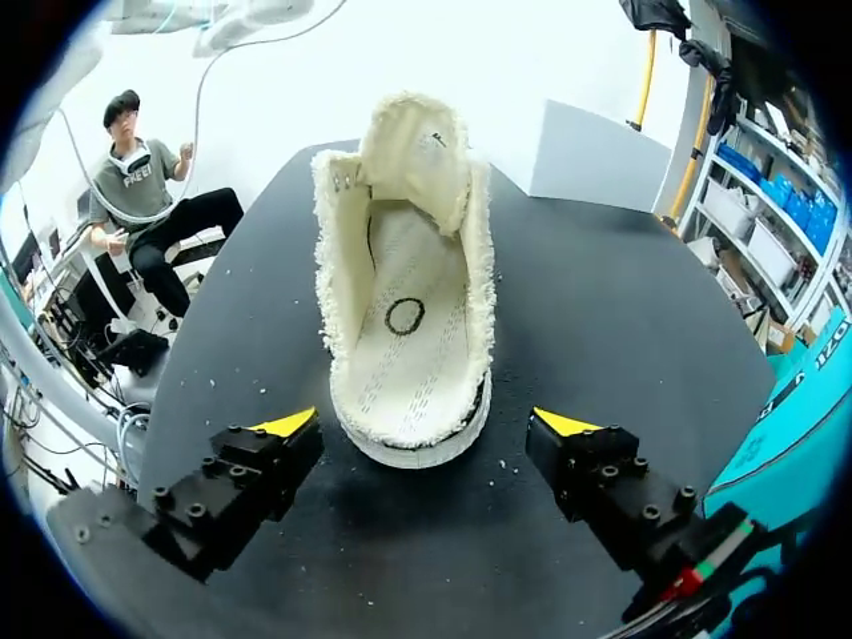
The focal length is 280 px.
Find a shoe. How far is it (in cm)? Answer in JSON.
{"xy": [401, 266], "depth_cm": 20.6}
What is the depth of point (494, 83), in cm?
104.4
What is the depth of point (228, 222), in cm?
103.5
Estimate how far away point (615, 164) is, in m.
0.30
